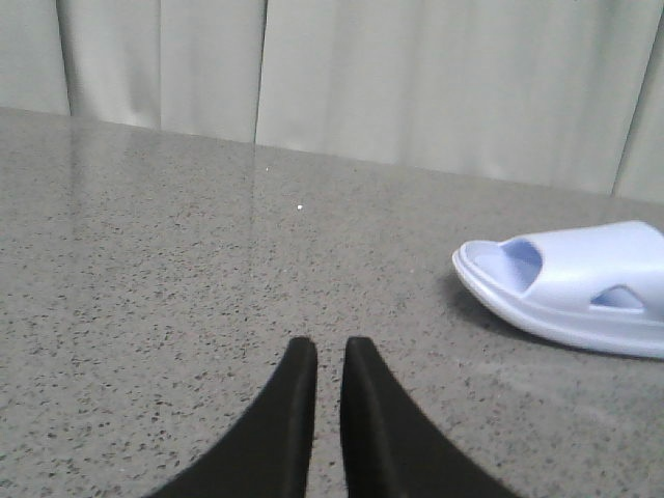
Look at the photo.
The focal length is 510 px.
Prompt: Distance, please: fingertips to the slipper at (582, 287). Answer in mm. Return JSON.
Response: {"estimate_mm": 231}

